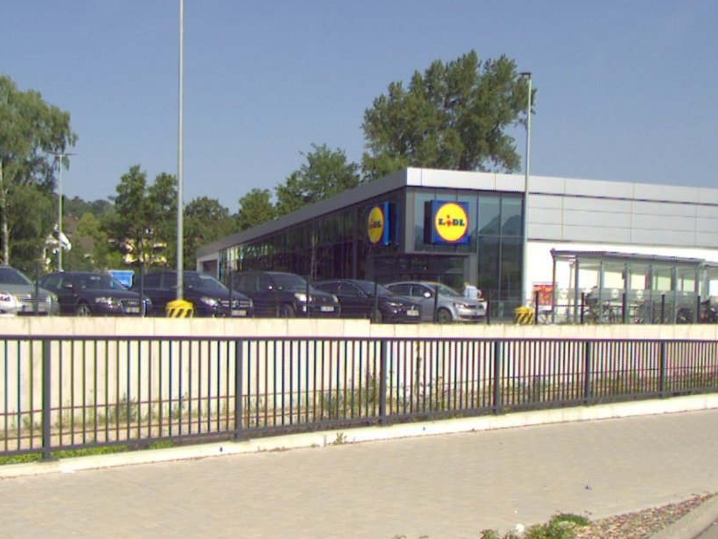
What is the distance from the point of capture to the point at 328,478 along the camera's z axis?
27.5 ft

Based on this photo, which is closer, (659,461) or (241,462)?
(241,462)

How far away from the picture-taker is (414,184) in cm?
4153

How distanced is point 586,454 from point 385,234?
31.9 meters

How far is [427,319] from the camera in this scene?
1013 inches

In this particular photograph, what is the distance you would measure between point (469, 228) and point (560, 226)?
5.29 meters

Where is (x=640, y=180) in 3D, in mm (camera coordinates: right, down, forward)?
(13980, -4221, 46946)

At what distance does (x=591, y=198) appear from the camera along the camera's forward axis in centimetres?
4555

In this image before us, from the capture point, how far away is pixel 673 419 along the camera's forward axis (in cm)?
1503

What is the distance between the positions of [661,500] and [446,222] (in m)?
33.8

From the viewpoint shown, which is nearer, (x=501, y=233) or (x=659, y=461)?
(x=659, y=461)

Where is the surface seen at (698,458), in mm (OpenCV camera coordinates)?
(4000, 2197, 10933)

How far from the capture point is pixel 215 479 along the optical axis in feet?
26.3

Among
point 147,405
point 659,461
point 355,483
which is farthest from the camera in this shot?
point 147,405

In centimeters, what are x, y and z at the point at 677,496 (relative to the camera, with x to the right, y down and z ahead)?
(288, 202, 833)

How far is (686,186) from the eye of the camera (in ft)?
157

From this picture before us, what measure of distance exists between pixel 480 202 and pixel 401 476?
3510cm

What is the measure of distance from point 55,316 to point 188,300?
11.8 ft

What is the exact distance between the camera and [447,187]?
139 feet

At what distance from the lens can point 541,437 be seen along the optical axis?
476 inches

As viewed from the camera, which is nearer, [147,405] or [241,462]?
[241,462]

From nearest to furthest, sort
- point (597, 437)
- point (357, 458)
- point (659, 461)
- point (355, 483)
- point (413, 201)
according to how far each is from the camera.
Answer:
point (355, 483) < point (357, 458) < point (659, 461) < point (597, 437) < point (413, 201)

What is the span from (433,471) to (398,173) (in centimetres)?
3321
